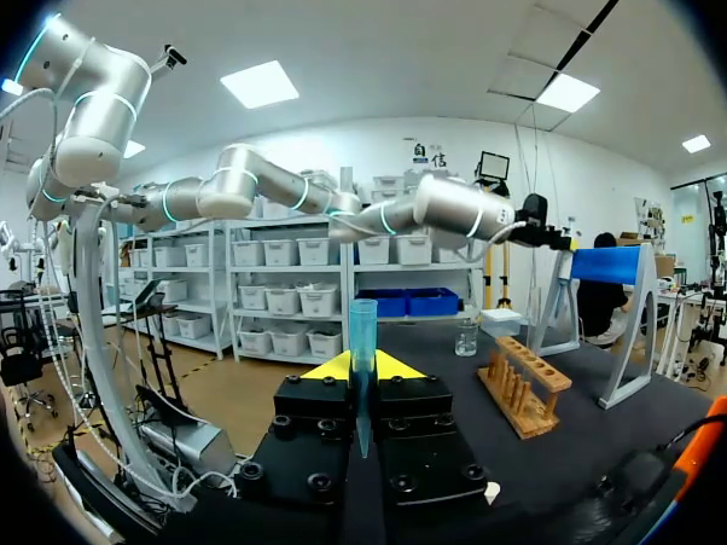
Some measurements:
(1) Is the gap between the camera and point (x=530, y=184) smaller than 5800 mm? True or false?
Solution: true
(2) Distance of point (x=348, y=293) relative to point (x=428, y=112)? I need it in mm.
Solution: It comes to 2157 mm.
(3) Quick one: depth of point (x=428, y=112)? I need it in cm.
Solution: 240.3 cm, roughly.
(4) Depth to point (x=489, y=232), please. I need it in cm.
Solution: Roughly 42.6 cm from the viewpoint.
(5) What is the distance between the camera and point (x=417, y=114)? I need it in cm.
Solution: Its depth is about 244.7 cm.
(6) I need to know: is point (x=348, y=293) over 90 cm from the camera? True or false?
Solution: true
